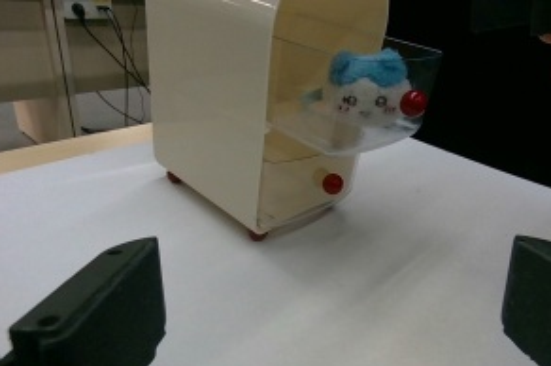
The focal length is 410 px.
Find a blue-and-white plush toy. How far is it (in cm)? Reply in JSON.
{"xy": [367, 87], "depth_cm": 24.9}
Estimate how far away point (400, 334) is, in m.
0.287
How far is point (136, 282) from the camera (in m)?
0.079
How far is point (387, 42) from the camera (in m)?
0.336
